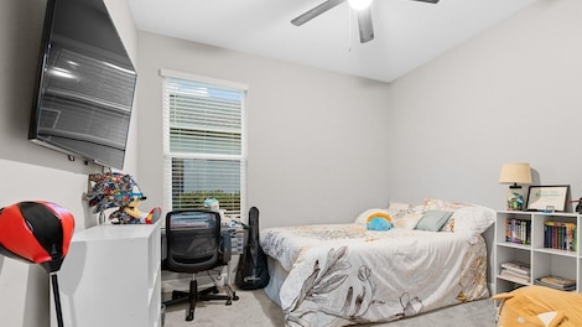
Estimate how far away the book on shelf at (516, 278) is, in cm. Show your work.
Endpoints: (497, 274), (531, 282)
True size ≈ 31.3 cm
Apparent size = √((531 − 497)² + (282 − 274)²) = 35 px
Focal length ≈ 320 px
Depth = focal length × true size ÷ apparent size = 320 × 31.3 ÷ 35 = 286.2 cm
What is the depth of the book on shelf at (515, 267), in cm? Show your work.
Endpoints: (500, 265), (530, 270)
True size ≈ 27.9 cm
Apparent size = √((530 − 500)² + (270 − 265)²) = 30 px
Depth = focal length × true size ÷ apparent size = 320 × 27.9 ÷ 30 = 297.6 cm
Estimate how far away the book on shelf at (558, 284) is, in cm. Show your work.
Endpoints: (536, 279), (575, 289)
True size ≈ 33.3 cm
Apparent size = √((575 − 536)² + (289 − 279)²) = 40 px
Depth = focal length × true size ÷ apparent size = 320 × 33.3 ÷ 40 = 266.4 cm
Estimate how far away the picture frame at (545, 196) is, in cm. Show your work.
Endpoints: (527, 198), (569, 198)
True size ≈ 37.2 cm
Apparent size = 569 − 527 = 42 px
Depth = focal length × true size ÷ apparent size = 320 × 37.2 ÷ 42 = 283.4 cm
